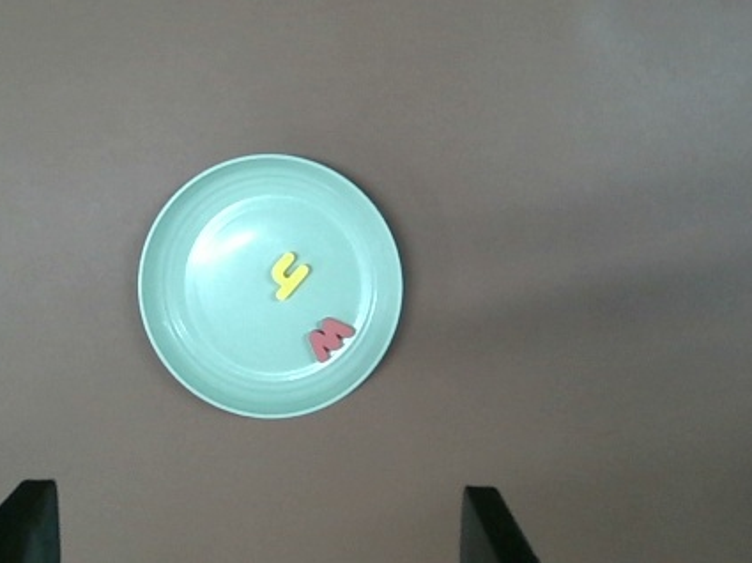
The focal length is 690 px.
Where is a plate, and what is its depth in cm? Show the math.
Pixel: (269, 275)
Edge pixels: (138, 285), (402, 285)
Size in pixels = 402 - 138 = 264 px
True size ≈ 20.0 cm
Depth = focal length × true size / size in pixels = 690 × 20.0 / 264 = 52.3 cm
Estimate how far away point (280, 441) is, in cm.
54.9
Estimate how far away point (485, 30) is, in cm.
52.2
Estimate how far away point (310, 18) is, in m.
0.527
